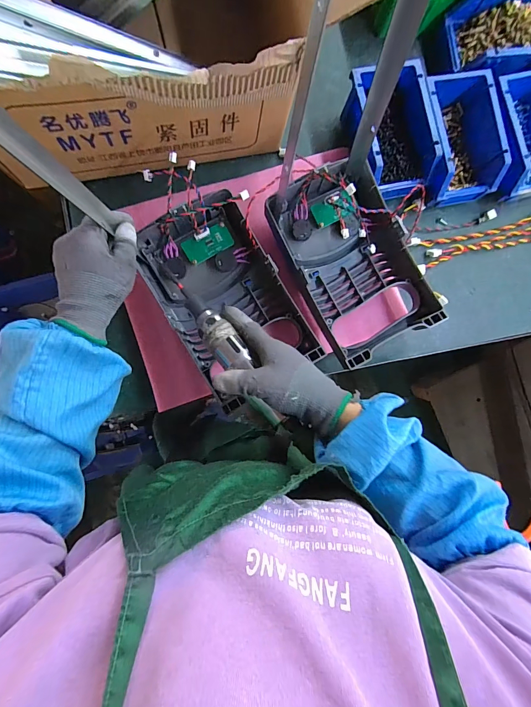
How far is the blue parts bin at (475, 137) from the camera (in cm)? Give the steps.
Edge pixels: (458, 72), (472, 201)
Physical size ~ 19.0 cm
Size in pixels = sqrt((472 - 458)**2 + (201 - 72)**2) = 130 px
Focal length ~ 340 px
Distance from the camera = focal length * physical size / size in pixels = 340 * 19.0 / 130 = 49.7 cm
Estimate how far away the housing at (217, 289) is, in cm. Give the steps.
Edge pixels: (221, 189), (316, 361)
Physical size ~ 26.3 cm
Size in pixels = sqrt((316 - 221)**2 + (361 - 189)**2) = 196 px
Distance from the camera = focal length * physical size / size in pixels = 340 * 26.3 / 196 = 45.6 cm
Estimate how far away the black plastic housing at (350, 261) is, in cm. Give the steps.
Edge pixels: (307, 173), (391, 337)
Physical size ~ 26.5 cm
Size in pixels = sqrt((391 - 307)**2 + (337 - 173)**2) = 184 px
Distance from the camera = focal length * physical size / size in pixels = 340 * 26.5 / 184 = 49.0 cm
